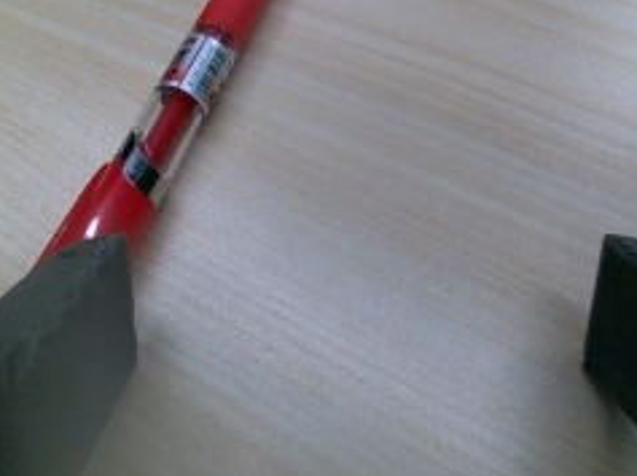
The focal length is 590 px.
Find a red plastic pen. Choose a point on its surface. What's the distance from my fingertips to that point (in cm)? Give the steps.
Where the fingertips would meet: at (354, 267), depth ≈ 11.2 cm
Red plastic pen: at (176, 114), depth ≈ 11.8 cm
Forward = object depth − fingertip depth = 11.8 − 11.2 = 0.6 cm
Right of the fingertips ≈ -3.5 cm
Down from the fingertips ≈ -3.1 cm
Distance = √(forward² + right² + down²) = √(0.6² + (-3.5)² + (-3.1)²) = 4.7 cm
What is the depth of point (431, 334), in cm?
10.5
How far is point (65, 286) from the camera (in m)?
0.07
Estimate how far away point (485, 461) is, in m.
0.10
